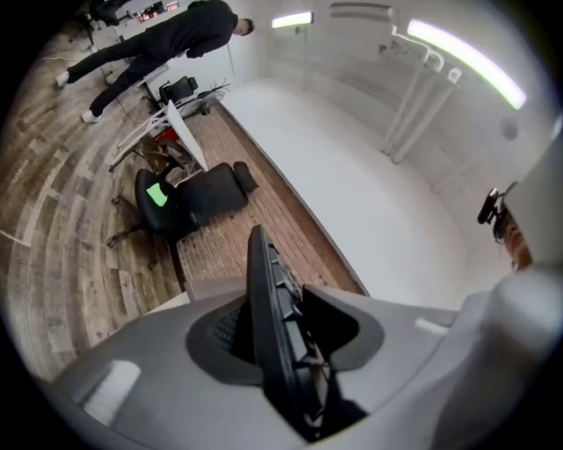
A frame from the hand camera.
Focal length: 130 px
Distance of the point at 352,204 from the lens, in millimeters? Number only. 1085
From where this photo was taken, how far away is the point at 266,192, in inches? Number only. 51.9
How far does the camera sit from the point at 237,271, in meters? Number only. 1.060
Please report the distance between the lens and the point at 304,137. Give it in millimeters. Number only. 1403
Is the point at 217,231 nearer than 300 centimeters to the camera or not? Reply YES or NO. YES.
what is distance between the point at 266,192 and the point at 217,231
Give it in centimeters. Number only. 61.3
